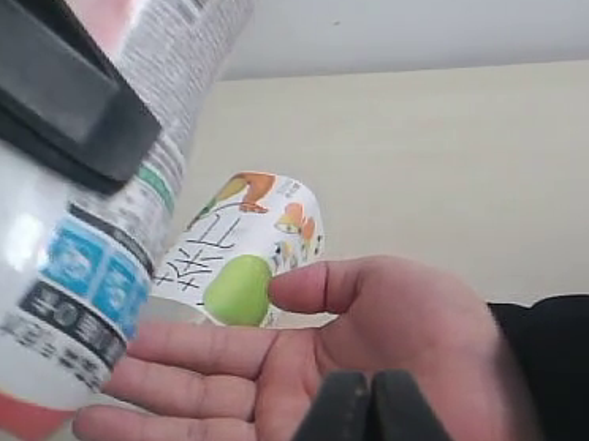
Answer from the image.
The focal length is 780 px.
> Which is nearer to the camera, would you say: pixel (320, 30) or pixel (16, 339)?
pixel (16, 339)
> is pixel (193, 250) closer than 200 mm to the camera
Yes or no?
No
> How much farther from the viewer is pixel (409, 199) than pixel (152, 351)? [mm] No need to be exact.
223
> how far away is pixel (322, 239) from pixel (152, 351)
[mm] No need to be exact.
199
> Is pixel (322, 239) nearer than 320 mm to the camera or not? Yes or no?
No
